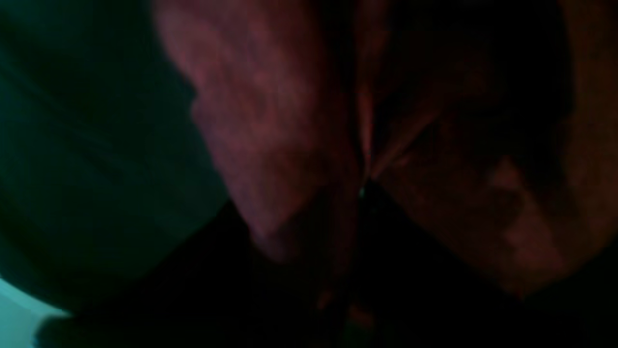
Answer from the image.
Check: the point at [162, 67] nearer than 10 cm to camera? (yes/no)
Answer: no
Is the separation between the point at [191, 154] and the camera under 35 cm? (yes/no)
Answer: yes
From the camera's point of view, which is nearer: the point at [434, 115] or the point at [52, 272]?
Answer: the point at [434, 115]
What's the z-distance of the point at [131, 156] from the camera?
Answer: 16.0 cm
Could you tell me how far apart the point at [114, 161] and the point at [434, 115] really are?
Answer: 18.4 cm
